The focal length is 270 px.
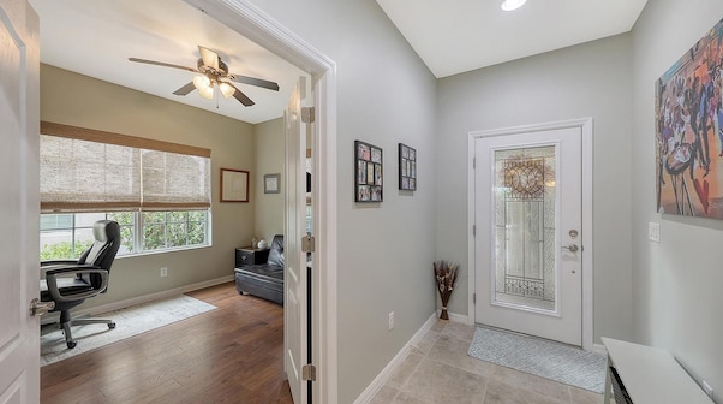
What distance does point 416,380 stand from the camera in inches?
79.0

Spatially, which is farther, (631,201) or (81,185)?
(81,185)

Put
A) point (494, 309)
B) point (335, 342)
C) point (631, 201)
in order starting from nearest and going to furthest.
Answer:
point (335, 342) < point (631, 201) < point (494, 309)

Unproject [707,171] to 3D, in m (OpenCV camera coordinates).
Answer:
(1.56, -0.14, 1.19)

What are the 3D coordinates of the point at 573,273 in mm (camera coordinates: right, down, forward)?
(1961, 661, 2449)

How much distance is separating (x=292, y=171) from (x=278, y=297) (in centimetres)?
233

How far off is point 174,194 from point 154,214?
0.38 meters

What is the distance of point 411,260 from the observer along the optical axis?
2.46 meters

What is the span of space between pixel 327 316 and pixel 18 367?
1078 millimetres

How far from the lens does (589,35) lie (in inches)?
91.4

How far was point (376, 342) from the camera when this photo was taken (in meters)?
1.93

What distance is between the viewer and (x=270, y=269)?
3.90m

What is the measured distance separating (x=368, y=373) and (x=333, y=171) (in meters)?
1.40

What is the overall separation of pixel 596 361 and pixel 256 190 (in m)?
5.14

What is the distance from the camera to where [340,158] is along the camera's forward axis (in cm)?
158

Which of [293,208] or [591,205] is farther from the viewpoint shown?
[591,205]

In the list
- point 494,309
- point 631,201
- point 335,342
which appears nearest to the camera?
point 335,342

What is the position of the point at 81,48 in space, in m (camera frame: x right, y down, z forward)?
(-2.64, -1.44, 2.57)

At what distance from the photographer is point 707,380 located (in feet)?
3.91

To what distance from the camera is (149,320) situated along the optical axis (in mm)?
3062

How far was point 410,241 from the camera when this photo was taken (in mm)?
2443

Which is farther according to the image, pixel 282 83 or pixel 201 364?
pixel 282 83

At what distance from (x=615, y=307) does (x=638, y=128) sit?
1.51 m
